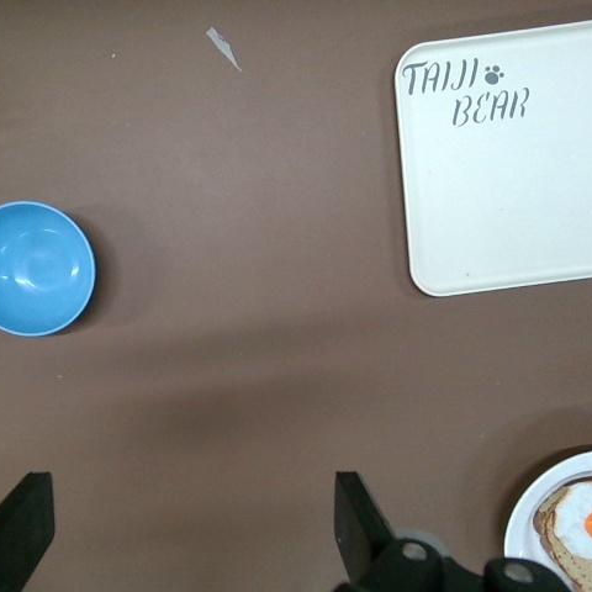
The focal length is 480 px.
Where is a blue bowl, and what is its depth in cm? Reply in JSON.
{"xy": [28, 265], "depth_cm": 51.4}
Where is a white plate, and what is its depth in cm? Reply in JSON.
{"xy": [508, 114], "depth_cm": 50.3}
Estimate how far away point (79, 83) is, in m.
0.500
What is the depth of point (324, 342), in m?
0.534
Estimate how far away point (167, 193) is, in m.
0.514
